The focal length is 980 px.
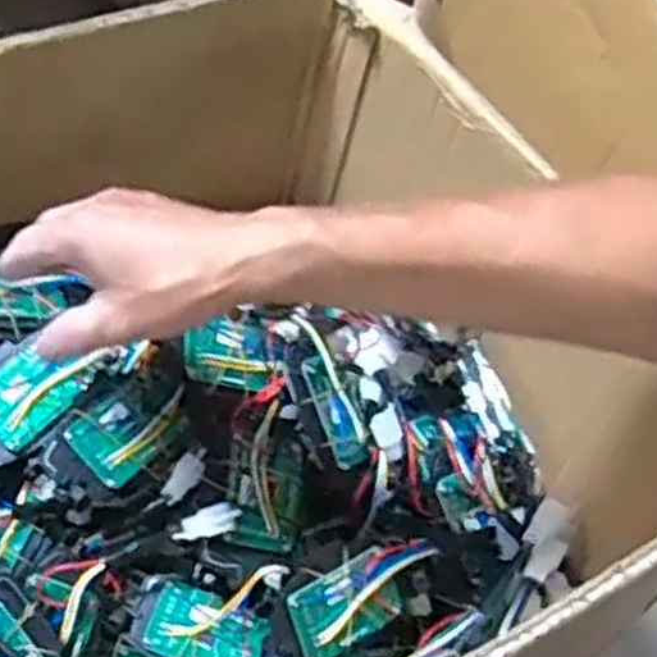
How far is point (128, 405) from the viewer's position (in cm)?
64.4

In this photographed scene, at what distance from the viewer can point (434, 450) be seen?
68.9 cm

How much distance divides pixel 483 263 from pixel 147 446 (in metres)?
0.282

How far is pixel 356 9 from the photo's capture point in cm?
70.9

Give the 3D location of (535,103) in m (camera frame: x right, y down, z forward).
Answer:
(0.144, -0.157, 0.756)

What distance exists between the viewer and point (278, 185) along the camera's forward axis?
84.1cm

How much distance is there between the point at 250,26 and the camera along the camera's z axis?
726mm

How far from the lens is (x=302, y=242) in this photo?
0.457 meters

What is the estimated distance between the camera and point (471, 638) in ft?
2.044

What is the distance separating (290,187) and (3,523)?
37.1 centimetres

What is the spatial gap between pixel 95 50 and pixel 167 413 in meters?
0.275

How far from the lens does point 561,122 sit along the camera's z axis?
29.33 inches

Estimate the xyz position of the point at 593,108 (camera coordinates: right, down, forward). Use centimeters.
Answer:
(17.8, -14.7, 73.2)

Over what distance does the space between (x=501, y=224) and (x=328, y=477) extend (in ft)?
0.846

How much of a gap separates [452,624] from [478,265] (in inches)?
11.41

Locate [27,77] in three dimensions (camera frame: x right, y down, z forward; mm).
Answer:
(-227, -187, 741)

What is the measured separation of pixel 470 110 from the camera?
66.2 centimetres
